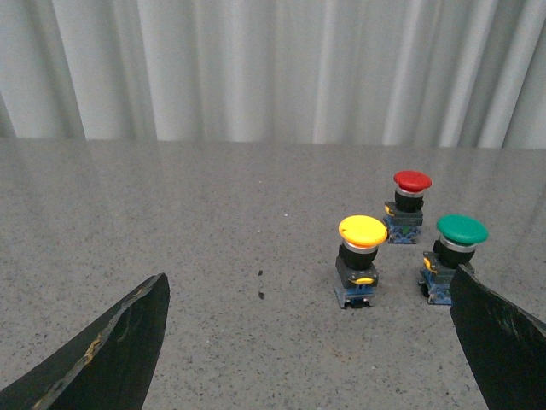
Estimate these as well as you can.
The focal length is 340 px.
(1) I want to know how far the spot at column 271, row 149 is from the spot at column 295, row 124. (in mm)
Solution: about 72 millimeters
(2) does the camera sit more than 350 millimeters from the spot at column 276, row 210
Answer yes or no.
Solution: yes
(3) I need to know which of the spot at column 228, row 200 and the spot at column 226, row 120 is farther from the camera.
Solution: the spot at column 226, row 120
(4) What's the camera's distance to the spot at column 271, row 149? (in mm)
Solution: about 669 millimeters
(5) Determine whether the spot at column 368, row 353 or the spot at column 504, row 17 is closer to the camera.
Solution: the spot at column 368, row 353
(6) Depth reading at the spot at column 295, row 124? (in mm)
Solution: about 678 millimeters
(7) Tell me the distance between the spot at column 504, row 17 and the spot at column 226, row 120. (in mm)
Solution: about 529 millimeters
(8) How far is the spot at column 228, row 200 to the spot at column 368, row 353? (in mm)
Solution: about 284 millimeters
